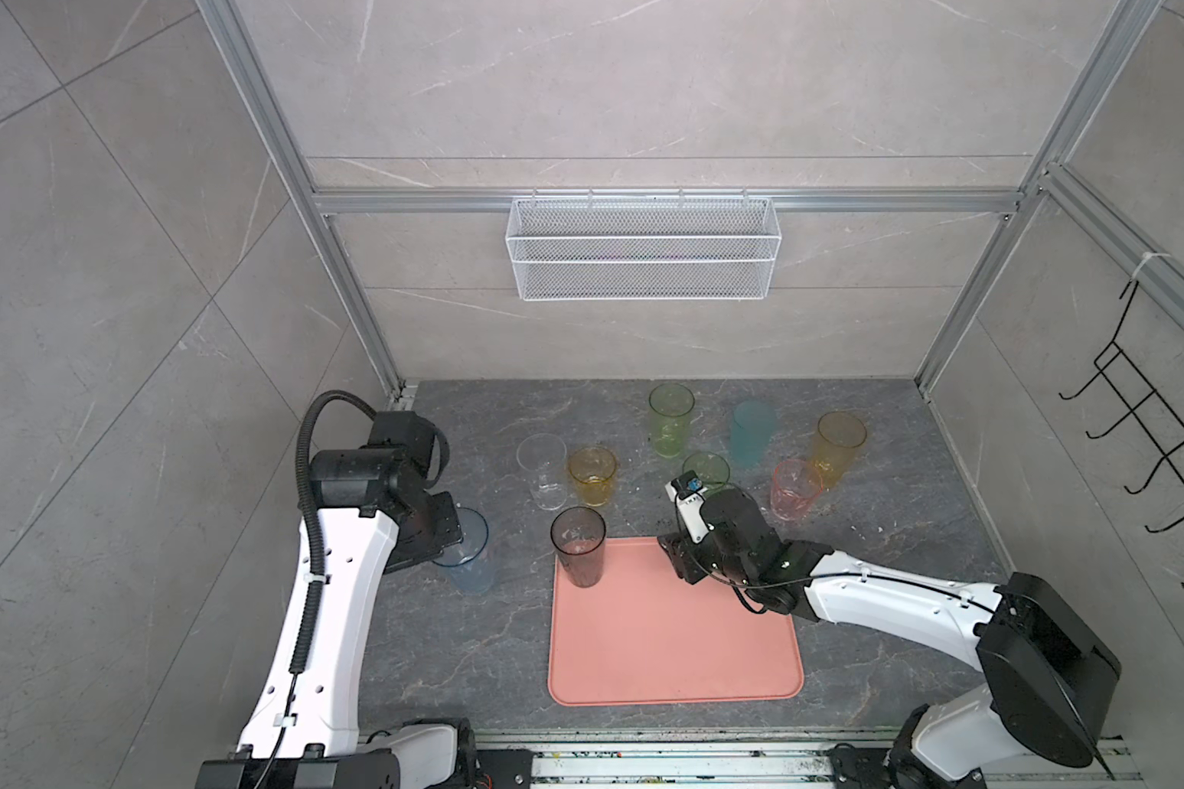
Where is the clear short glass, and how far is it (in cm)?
(542, 456), 110.7 cm
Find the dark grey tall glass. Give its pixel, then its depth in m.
(573, 528), 0.841 m
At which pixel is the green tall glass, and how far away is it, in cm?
(670, 411), 100.0 cm
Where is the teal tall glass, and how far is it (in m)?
(757, 418), 1.021 m
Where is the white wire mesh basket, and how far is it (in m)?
(632, 262), 0.903 m
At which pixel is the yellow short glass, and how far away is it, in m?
(593, 474), 1.079 m
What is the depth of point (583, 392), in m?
1.225
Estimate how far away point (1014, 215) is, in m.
0.953
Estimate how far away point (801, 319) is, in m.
1.154
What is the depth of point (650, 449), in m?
1.118
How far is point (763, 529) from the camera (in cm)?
66.3
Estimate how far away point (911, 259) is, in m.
1.046
